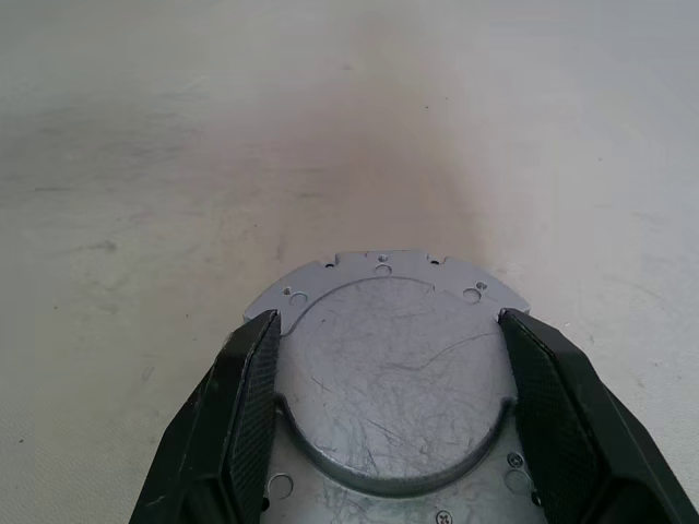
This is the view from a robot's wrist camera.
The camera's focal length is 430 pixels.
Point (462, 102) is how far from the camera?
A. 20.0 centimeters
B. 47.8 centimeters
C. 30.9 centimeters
A. 20.0 centimeters
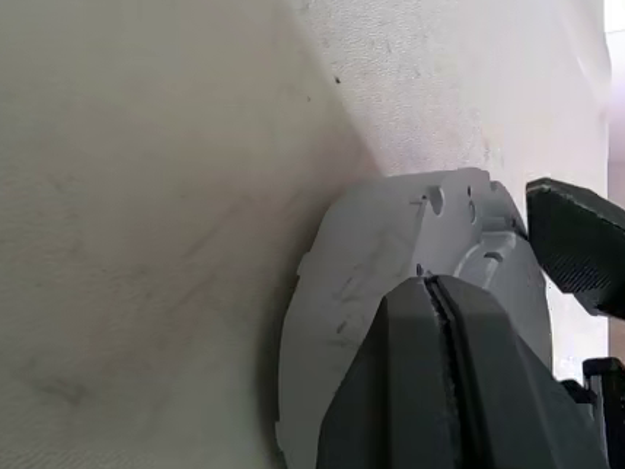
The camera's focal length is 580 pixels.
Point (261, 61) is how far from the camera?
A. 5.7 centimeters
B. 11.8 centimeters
B. 11.8 centimeters
